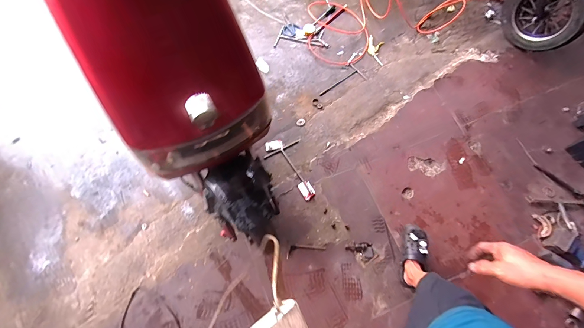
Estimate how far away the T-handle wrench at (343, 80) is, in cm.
156.7
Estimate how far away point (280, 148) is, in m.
1.33
